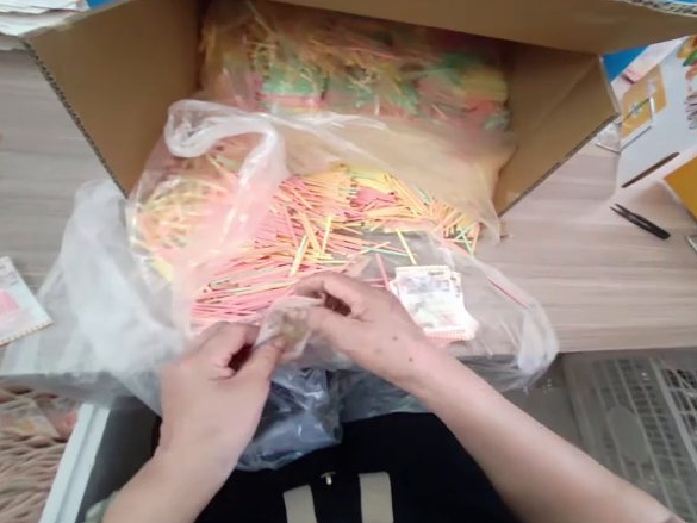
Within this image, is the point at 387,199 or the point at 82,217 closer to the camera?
the point at 82,217

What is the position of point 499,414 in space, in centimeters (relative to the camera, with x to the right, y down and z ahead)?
(10.7, 14.1, 27.2)

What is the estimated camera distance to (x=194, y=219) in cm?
38.4

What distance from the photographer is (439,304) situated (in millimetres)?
421

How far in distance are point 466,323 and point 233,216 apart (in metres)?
0.285

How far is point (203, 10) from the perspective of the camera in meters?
0.350

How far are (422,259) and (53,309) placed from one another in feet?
1.221

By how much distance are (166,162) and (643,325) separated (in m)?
0.628

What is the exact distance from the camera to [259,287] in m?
0.392

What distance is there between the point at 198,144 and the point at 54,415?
17.02 inches

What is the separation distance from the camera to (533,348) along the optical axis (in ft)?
1.354

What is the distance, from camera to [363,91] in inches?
15.65

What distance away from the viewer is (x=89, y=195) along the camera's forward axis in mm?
360

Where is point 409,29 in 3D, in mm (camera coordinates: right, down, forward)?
(75, -382, 410)

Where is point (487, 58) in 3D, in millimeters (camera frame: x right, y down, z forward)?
(189, -365, 448)

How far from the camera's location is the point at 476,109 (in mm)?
469

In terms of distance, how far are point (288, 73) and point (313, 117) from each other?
0.371ft

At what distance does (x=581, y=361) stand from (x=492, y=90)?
3.278 ft

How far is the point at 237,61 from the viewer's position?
14.09 inches

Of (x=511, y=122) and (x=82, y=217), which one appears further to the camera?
(x=511, y=122)
